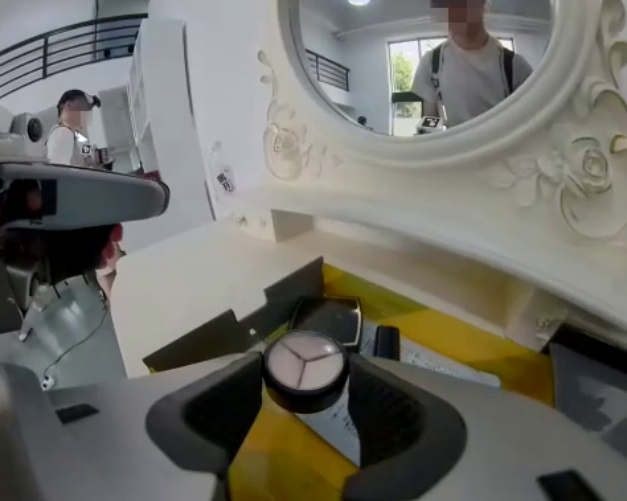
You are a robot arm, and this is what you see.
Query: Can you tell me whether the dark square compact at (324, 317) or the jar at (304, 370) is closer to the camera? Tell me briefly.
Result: The jar is closest.
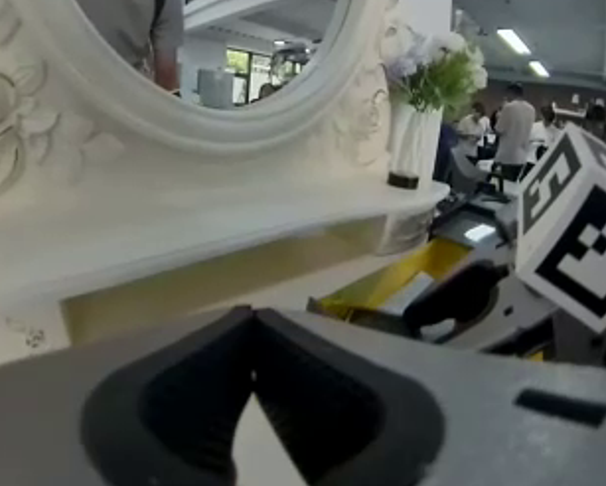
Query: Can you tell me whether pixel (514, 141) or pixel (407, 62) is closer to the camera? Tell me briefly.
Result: Pixel (407, 62) is closest.
